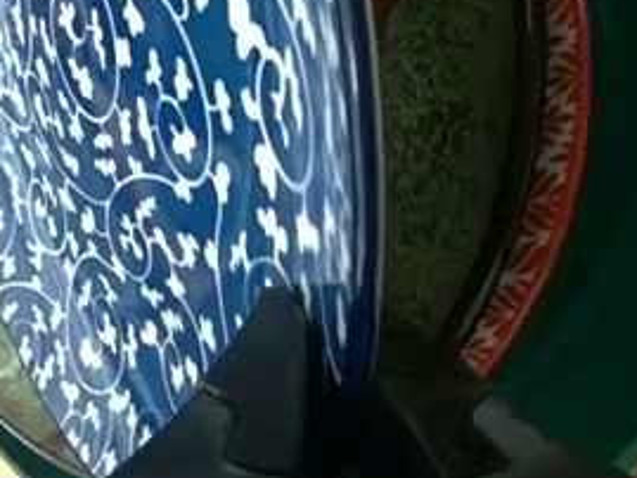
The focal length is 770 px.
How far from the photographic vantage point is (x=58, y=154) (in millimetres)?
170

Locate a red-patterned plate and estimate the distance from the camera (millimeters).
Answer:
(557, 41), 142 millimeters

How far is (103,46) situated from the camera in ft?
0.479

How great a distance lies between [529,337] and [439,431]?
9.6 cm

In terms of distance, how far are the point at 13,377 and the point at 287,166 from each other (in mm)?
148

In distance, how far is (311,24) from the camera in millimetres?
88

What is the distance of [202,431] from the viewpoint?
6.6cm

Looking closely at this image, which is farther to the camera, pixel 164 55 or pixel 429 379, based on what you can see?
pixel 164 55

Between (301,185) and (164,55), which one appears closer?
(301,185)

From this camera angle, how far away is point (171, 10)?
0.124m

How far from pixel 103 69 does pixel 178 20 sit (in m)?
0.032

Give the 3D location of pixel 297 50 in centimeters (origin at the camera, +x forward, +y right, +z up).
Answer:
(9.5, -0.3, 2.4)

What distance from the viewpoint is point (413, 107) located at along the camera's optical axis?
157 millimetres

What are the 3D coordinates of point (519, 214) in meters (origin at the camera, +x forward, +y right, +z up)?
(0.149, 0.038, 0.005)

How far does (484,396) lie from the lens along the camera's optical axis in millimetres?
76

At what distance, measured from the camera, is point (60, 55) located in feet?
0.522

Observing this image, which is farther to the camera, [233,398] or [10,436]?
[10,436]

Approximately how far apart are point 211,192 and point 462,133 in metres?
0.054

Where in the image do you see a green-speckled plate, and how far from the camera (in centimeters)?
(436, 112), 15.4 centimeters
